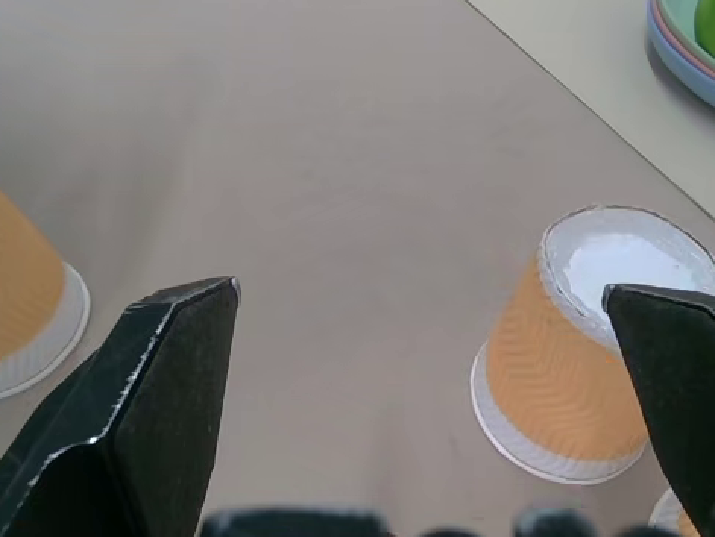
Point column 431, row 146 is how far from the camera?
33.3 centimetres
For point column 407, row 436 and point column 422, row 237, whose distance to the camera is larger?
point column 422, row 237
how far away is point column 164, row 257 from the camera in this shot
28.4 centimetres
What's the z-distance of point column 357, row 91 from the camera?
36.2 centimetres
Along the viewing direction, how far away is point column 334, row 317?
26.4 centimetres
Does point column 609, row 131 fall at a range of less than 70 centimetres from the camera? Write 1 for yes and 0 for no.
1
